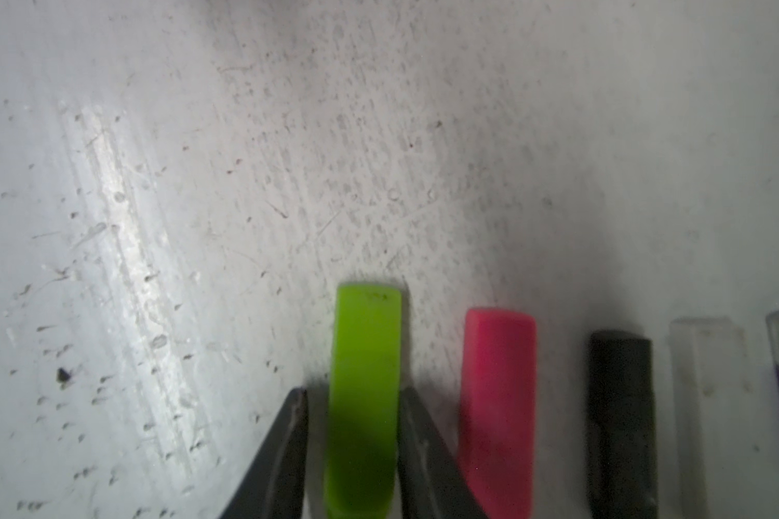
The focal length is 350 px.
Q1. Is the black drive located at (622, 417) inside 6 inches of the manipulator's finger tips?
A1. Yep

Q2. Robot, how far up or down in your own frame do you need to shift to line up with the green drive located at (362, 357)?
A2. Just 0.5 inches up.

Q3. How should the jaws travel relative to themselves to get to the pink drive located at (497, 401)?
A3. Head 1.5 inches to the right, 0.0 inches up and 0.1 inches forward.

Q4. Estimate depth: the green drive located at (362, 357).
A4. Around 3.7 inches.

